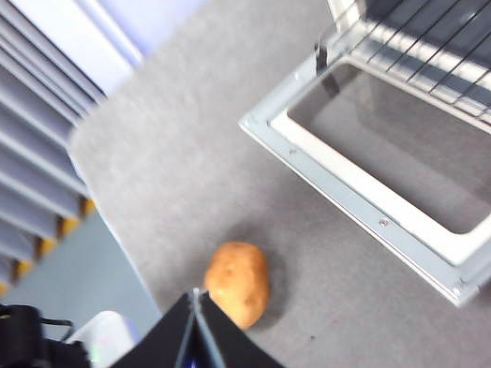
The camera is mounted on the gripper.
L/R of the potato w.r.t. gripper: right
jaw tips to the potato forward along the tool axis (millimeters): 235
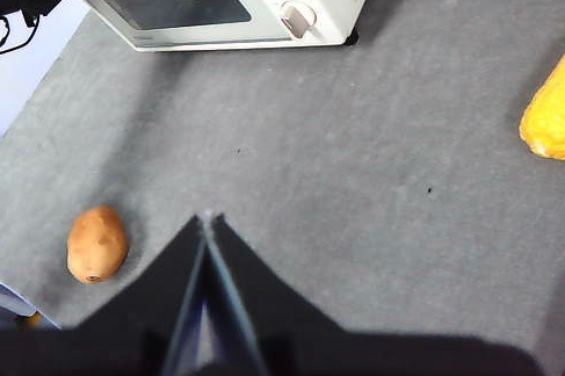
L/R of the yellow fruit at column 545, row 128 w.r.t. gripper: right
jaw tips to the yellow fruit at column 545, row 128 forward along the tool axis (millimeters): 224
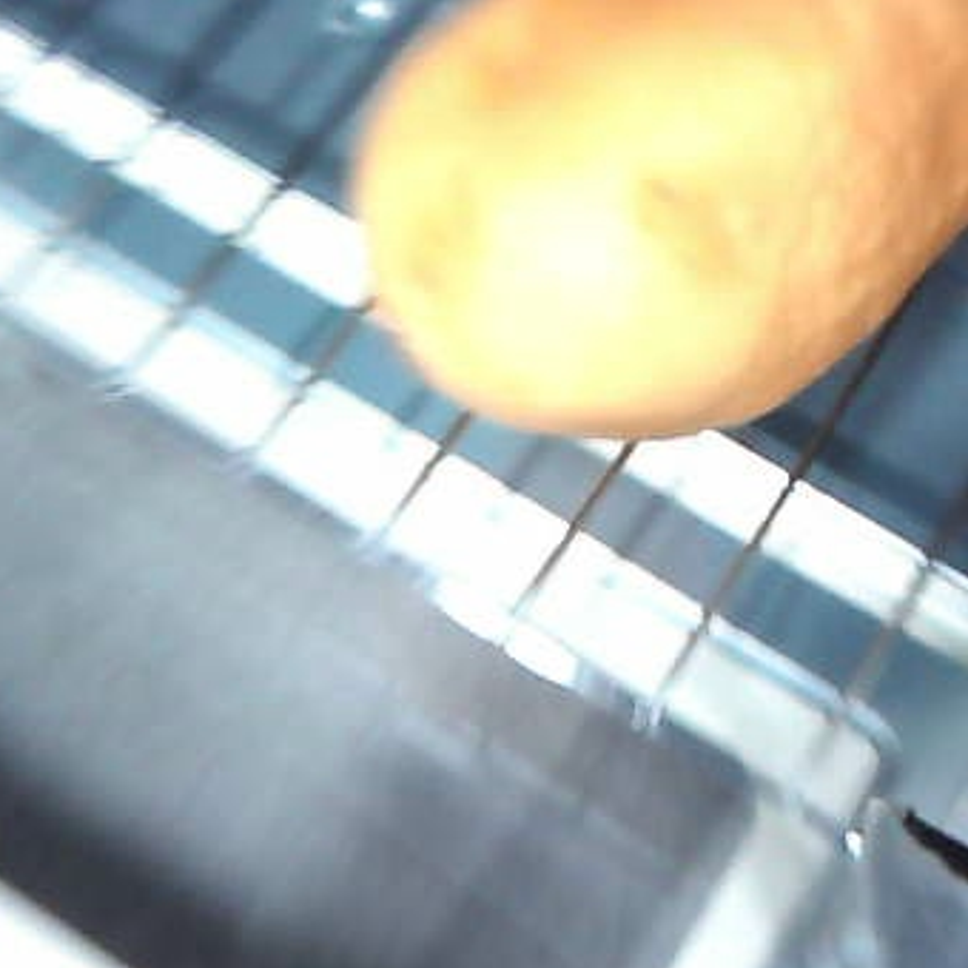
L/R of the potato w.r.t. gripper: right
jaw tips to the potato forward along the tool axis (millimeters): 48
